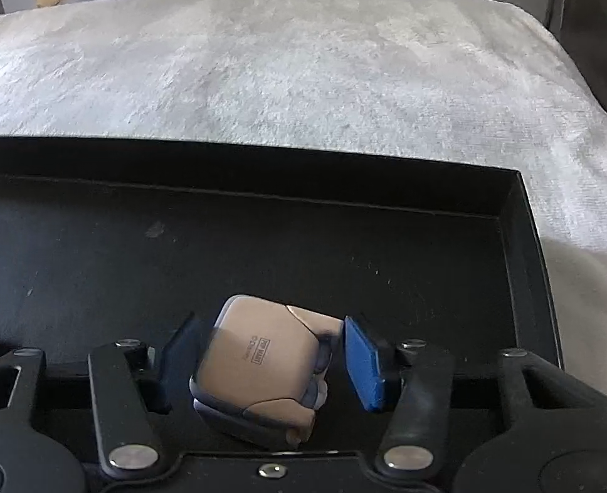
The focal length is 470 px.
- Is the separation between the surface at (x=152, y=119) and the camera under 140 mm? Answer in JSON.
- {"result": false}
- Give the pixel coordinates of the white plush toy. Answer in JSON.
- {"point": null}
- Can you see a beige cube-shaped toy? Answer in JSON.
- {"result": true}
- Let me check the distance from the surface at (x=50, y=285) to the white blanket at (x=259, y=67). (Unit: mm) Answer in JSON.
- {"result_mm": 250}
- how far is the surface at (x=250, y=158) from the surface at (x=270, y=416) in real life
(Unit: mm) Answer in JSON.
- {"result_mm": 143}
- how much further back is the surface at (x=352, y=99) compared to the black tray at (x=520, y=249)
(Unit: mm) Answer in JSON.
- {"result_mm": 132}
